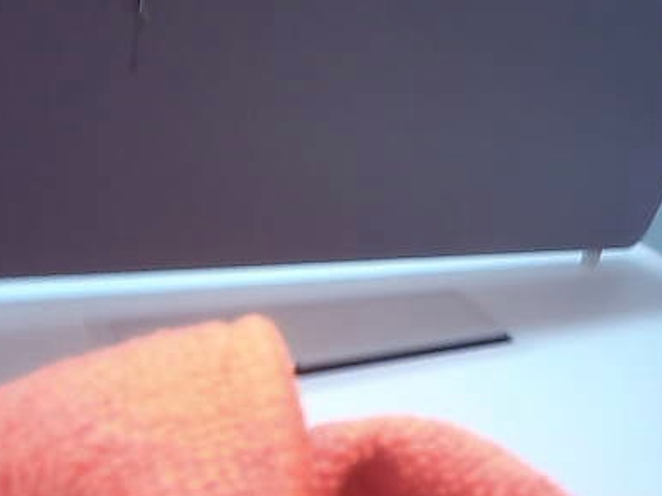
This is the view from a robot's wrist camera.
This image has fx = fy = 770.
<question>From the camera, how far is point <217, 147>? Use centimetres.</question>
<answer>Somewhere near 59.9 centimetres.</answer>
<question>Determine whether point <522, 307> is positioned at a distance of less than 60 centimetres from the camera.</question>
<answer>no</answer>
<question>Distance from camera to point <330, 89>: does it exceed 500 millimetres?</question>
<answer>yes</answer>
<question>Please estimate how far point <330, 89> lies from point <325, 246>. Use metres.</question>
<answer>It's about 0.154 metres.</answer>
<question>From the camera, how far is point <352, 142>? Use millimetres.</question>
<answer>677 millimetres or so.</answer>
